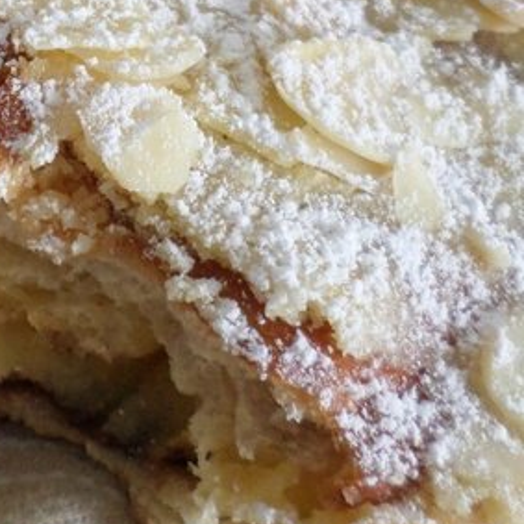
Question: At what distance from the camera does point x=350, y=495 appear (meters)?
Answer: The depth is 0.257 meters.

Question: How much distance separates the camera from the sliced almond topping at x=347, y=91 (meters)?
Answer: That's 0.272 meters.

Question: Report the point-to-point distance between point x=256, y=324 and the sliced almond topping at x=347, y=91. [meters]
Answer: Around 0.032 meters, point to point.

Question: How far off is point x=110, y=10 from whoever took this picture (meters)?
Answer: The depth is 0.275 meters.

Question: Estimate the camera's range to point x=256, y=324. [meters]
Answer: 0.259 meters, roughly.

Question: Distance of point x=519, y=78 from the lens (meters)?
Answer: Around 0.284 meters.

